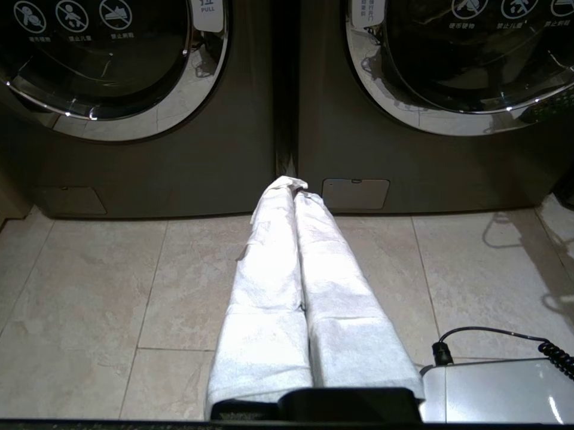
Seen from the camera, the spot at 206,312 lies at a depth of 37 inches.
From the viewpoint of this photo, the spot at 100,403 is 32 inches away.
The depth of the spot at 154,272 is 40 inches.
